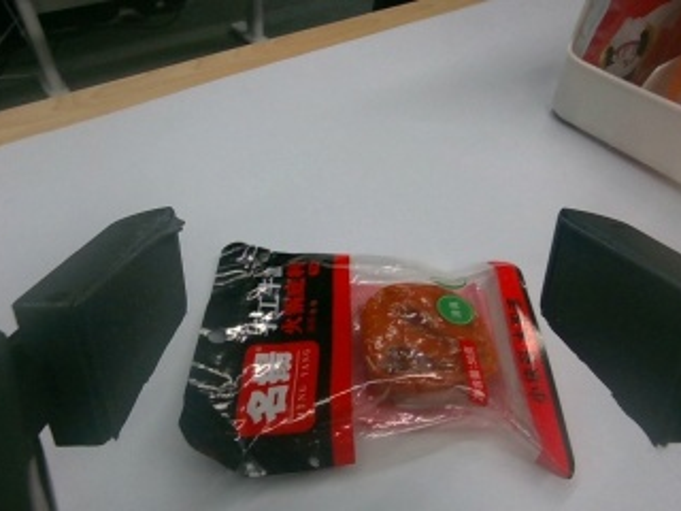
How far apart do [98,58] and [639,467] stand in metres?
1.956

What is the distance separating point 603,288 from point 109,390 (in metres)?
0.085

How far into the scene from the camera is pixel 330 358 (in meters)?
0.193

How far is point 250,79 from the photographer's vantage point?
1.213ft

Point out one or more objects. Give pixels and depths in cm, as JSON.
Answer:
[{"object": "small packet", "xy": [364, 356], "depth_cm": 19.2}]

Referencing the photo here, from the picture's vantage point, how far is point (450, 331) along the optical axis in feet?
0.659

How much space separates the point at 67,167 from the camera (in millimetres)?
281

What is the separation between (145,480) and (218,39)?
1957mm

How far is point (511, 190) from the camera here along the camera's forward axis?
304mm

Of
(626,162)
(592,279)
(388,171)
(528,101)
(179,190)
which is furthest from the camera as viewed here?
(528,101)

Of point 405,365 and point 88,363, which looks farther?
point 405,365

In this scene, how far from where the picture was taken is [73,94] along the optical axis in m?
0.362

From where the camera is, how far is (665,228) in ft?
0.953

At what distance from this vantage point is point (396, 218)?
10.86 inches

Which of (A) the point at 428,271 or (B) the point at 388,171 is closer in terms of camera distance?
(A) the point at 428,271

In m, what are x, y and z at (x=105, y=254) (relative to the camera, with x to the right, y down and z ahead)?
(-0.039, 0.000, 0.075)

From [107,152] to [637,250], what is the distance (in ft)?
0.989

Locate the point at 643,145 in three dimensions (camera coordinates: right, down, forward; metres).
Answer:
(0.210, -0.076, 0.319)
